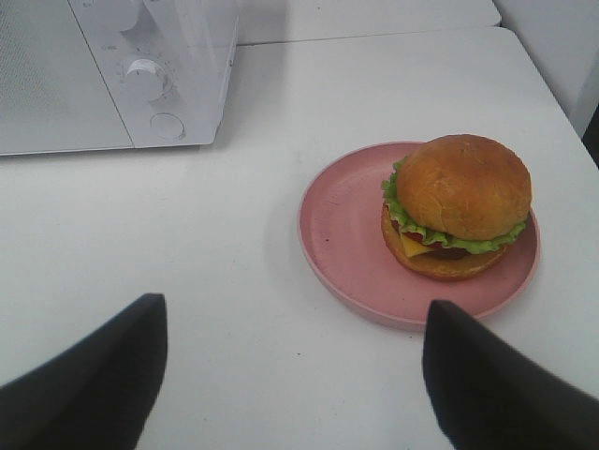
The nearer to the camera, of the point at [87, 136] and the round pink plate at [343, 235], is the round pink plate at [343, 235].
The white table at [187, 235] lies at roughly 46.1 centimetres from the camera.
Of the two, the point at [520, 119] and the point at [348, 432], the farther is the point at [520, 119].
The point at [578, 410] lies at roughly 7.3 centimetres from the camera.
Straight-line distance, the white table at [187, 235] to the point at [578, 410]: 41.8 centimetres.
